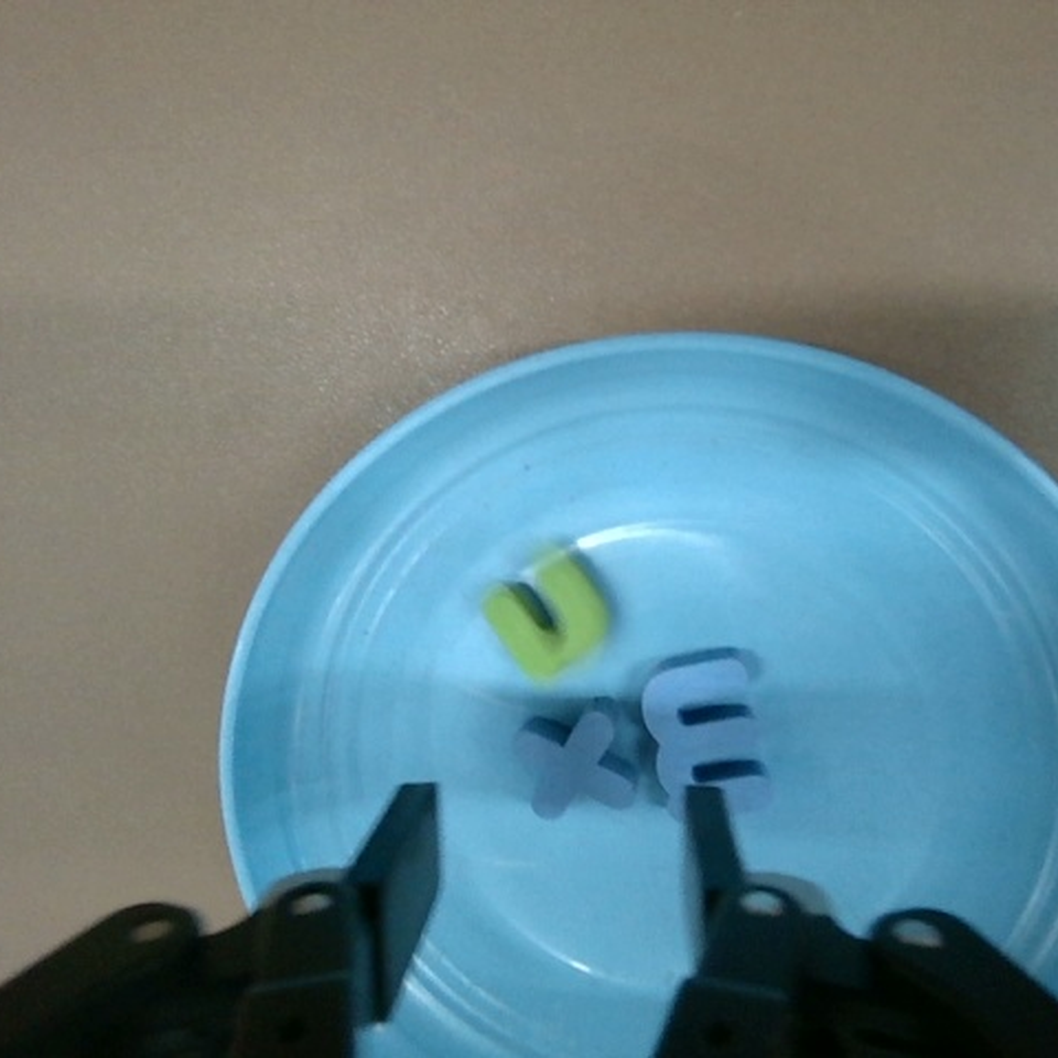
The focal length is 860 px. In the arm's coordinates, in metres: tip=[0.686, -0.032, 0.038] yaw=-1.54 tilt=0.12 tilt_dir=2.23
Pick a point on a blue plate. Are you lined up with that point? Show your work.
Blue plate: pixel (935, 554)
Spot straight below the gripper: (578, 791)
Gap right in the picture: about 0.075 m
Gap up in the picture: about 0.056 m
Picture right, in the arm's axes = (cos(yaw), sin(yaw)) = (cos(-1.54), sin(-1.54)) = (0.031, -1.000)
Picture up, in the arm's axes = (-sin(yaw), cos(yaw)) = (1.000, 0.031)
Move = gap right * picture right + gap up * picture up = 0.075 * (0.031, -1.000) + 0.056 * (1.000, 0.031) = (0.058, -0.073) m
New position = tip + move = (0.686, -0.032) + (0.058, -0.073) = (0.744, -0.105) m
Length of the move = sqrt(0.058^2 + (-0.073)^2) = 0.093 m
Lined up (within 0.02 m)? 0.093 >= 0.02, so no
